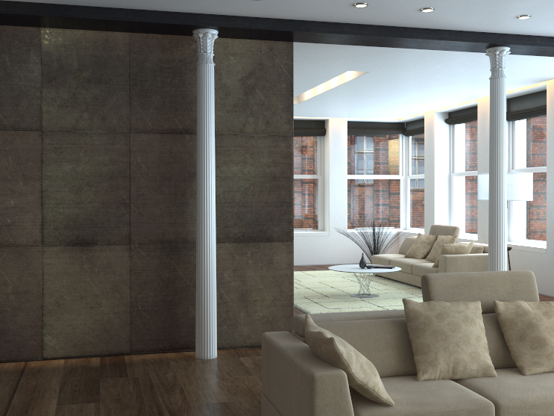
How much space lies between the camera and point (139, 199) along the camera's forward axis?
19.5 feet

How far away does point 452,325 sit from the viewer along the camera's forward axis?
12.8 feet

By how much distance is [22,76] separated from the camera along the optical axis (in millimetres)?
5662

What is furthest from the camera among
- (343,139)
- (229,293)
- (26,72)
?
(343,139)

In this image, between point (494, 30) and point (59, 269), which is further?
point (494, 30)

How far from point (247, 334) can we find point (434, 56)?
3758 millimetres

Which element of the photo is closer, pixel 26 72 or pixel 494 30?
pixel 26 72

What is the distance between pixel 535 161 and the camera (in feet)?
33.8

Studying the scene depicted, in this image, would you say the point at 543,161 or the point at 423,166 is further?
the point at 423,166

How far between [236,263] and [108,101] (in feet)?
6.18

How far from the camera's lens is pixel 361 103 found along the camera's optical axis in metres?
11.3

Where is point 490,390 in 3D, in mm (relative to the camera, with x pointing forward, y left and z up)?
(3606, -1154, -985)

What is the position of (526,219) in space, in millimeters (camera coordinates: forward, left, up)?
(10455, -3911, -186)

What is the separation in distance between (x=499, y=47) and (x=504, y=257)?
207cm

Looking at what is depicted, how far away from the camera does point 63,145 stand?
576cm

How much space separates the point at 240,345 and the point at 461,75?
4.78 m

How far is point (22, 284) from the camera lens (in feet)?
18.7

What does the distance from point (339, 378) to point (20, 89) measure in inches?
156

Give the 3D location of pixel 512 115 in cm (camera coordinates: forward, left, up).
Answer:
(1058, -374, 147)

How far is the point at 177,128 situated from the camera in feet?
19.8

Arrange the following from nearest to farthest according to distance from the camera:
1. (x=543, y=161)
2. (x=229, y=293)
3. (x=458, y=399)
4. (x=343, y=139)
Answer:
(x=458, y=399), (x=229, y=293), (x=543, y=161), (x=343, y=139)

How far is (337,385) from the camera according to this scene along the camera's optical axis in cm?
321

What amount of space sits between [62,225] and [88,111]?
3.37ft
